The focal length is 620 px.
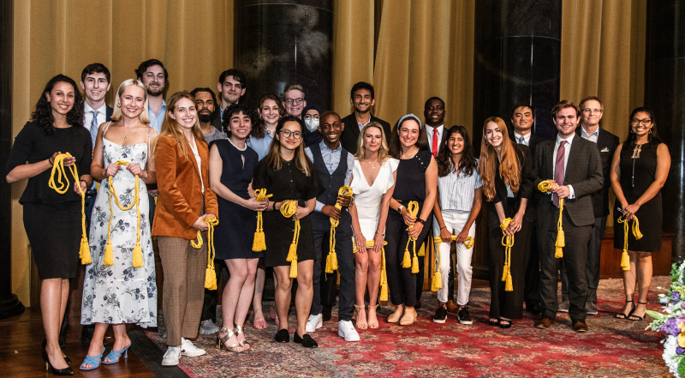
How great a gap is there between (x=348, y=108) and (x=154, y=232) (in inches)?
166

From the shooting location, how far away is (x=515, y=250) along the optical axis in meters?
4.80

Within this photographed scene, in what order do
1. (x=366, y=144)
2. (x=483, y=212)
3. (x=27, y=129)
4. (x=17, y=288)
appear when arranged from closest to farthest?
(x=27, y=129)
(x=366, y=144)
(x=17, y=288)
(x=483, y=212)

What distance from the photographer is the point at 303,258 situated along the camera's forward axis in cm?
418

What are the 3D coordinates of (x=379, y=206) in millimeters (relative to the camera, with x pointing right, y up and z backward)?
(282, -130, -4703)

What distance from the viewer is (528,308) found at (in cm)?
533

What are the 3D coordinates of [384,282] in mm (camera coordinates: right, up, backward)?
(314, -706, -4695)

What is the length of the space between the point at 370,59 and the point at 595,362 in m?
4.75

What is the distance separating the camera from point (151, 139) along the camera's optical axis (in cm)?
369

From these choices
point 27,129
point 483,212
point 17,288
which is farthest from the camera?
point 483,212

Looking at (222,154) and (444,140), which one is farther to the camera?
(444,140)

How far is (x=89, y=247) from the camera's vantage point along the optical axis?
145 inches

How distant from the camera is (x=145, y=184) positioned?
3721 millimetres

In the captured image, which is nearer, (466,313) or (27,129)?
(27,129)

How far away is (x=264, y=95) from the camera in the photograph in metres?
4.81

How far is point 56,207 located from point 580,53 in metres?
7.63

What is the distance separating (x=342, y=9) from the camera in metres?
7.44

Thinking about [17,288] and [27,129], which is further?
[17,288]

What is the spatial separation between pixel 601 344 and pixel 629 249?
1.15m

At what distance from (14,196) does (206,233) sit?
8.09ft

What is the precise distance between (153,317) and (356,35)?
4.84 meters

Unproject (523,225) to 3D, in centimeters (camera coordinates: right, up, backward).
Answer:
(140, -28, -481)

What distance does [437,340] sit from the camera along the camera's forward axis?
4371 millimetres
